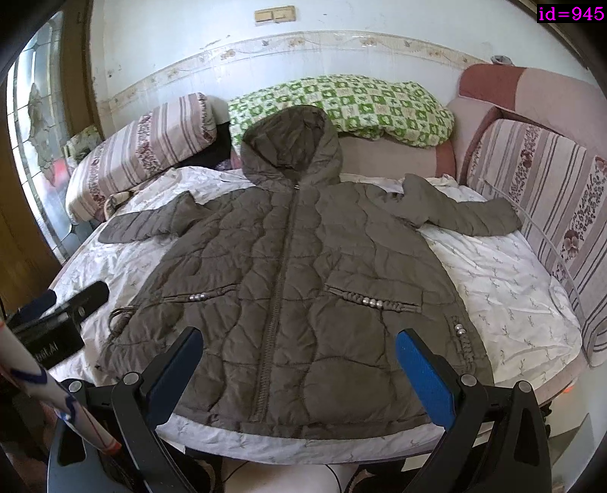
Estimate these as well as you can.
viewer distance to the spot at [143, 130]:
65.1 centimetres.
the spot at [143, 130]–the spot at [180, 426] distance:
96.1 centimetres.
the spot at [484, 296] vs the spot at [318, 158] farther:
The spot at [318, 158].
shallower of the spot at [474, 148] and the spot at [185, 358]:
The spot at [185, 358].
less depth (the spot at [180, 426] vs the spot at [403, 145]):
The spot at [180, 426].
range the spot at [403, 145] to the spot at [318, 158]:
29.9 centimetres.
